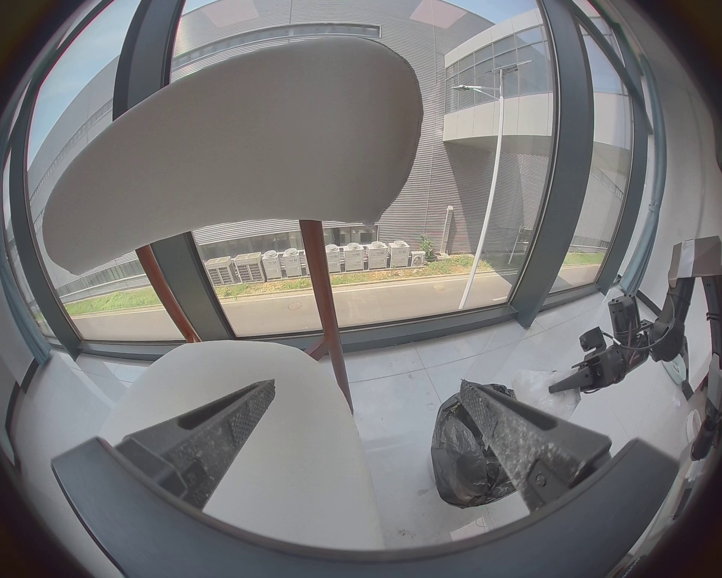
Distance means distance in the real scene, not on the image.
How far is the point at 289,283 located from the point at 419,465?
0.716m

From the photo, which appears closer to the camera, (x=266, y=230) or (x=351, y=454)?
(x=351, y=454)

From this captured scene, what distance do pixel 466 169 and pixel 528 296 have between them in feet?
2.383

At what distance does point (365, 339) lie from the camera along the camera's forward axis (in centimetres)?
77.8

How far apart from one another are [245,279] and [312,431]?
618 millimetres

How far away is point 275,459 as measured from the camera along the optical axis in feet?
0.456

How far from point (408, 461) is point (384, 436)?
0.106 m

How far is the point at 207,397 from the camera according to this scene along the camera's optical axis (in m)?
0.185

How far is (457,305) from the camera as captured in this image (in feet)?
2.899

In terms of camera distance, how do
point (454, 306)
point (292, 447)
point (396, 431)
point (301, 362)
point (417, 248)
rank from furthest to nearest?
point (454, 306)
point (417, 248)
point (396, 431)
point (301, 362)
point (292, 447)

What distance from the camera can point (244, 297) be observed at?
0.674 meters

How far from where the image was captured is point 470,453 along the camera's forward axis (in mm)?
255

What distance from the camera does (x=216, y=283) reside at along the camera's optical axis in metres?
0.620

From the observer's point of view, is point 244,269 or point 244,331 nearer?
point 244,269

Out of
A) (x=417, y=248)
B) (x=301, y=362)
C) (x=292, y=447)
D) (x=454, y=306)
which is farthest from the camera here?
(x=454, y=306)

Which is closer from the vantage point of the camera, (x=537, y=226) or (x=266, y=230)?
(x=266, y=230)

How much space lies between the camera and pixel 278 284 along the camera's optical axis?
2.202 ft

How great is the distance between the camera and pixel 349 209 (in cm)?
13.9

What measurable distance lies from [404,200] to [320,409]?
606 millimetres

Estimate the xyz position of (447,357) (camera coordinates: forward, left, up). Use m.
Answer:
(0.749, -0.359, -0.283)

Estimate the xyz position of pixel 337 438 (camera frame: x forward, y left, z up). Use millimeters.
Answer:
(169, 24, -151)

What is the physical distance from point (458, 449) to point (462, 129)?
2.790ft

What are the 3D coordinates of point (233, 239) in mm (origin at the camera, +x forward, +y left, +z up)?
(553, 411, 163)
